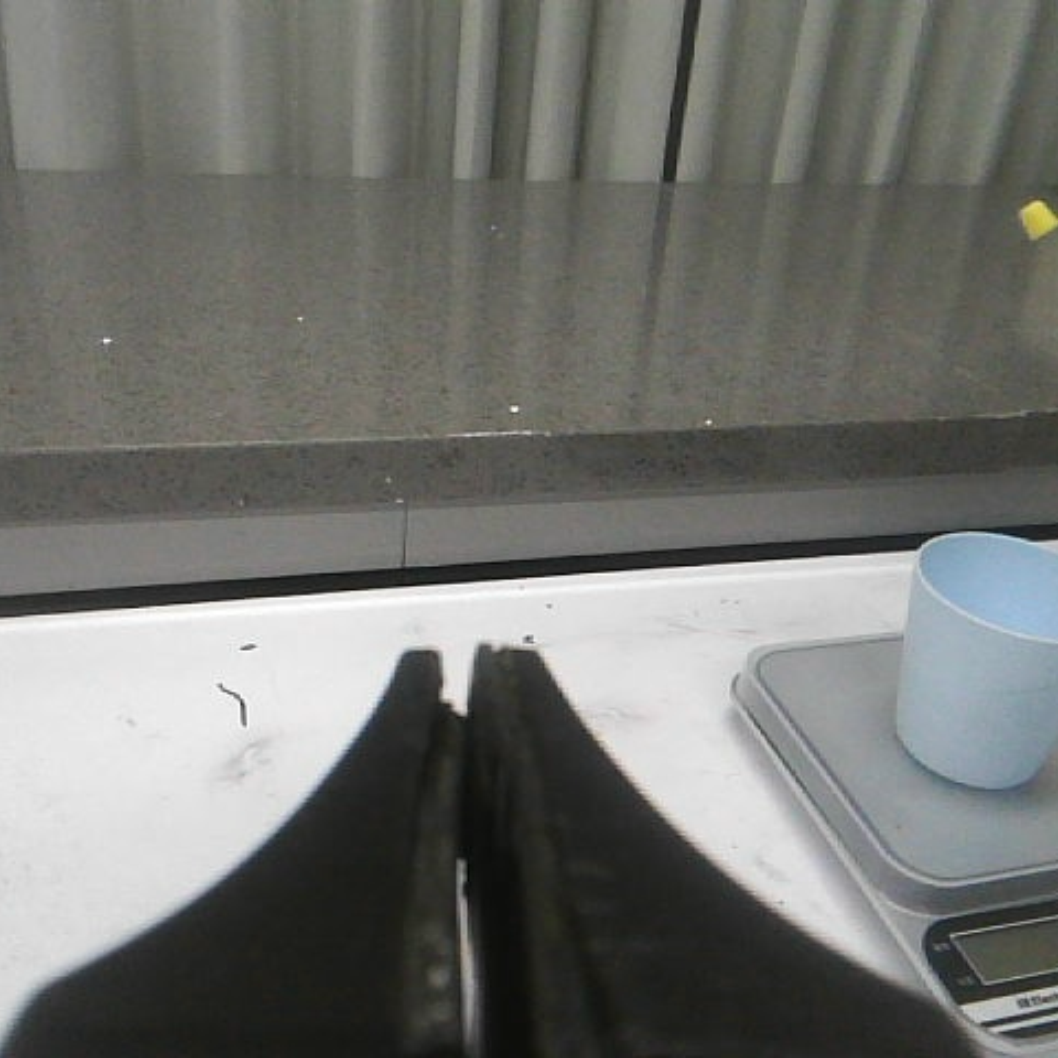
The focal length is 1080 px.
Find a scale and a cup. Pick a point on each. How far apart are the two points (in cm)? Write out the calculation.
Scale: at (1030, 898), depth ~ 41.0 cm
Cup: at (962, 699), depth ~ 42.1 cm
Offset in the image plane ~ 7.5 cm
Depth offset = 42.1 - 41.0 = 1.1 cm
Distance = sqrt(offset in the image plane**2 + depth offset**2) = sqrt(7.5**2 + 1.1**2) = 7.6 cm
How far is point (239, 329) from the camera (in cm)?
70.7
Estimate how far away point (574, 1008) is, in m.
0.066
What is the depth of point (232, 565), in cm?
59.6
